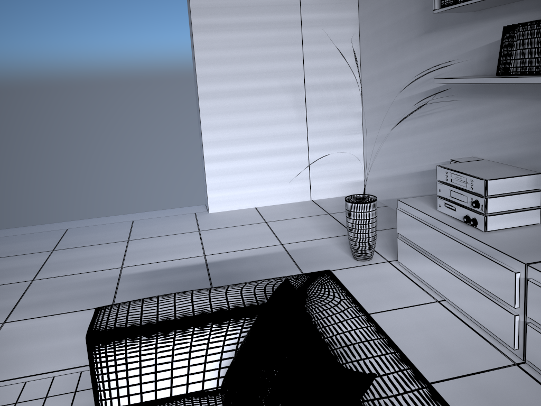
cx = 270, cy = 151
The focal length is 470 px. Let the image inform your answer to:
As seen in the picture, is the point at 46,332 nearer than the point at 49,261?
Yes

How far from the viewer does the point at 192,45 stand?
458 centimetres

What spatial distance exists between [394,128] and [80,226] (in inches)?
122

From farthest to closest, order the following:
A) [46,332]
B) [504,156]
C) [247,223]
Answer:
[247,223] > [504,156] > [46,332]

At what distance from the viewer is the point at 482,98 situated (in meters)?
2.98

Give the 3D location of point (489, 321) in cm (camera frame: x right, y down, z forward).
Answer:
(104, 80, 221)

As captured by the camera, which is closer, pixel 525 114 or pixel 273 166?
pixel 525 114

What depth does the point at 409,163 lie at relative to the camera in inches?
157

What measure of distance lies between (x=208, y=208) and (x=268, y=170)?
704mm

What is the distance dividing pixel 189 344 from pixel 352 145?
142 inches

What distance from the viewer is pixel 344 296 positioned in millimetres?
1582

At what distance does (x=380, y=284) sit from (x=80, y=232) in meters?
2.84

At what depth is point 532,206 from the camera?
238cm

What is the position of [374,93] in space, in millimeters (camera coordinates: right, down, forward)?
(1008, -561, 4519)

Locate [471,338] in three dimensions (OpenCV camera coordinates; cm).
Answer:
(97, 90, 224)

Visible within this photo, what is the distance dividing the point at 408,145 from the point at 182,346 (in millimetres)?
2950

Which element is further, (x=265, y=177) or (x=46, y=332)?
(x=265, y=177)

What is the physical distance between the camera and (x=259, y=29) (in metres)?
4.49

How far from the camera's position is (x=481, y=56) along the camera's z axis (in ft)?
9.65

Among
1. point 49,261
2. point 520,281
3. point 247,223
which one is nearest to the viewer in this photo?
point 520,281

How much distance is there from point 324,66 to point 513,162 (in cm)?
232

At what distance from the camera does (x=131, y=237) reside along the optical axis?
4072 millimetres

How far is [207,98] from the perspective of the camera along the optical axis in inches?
176
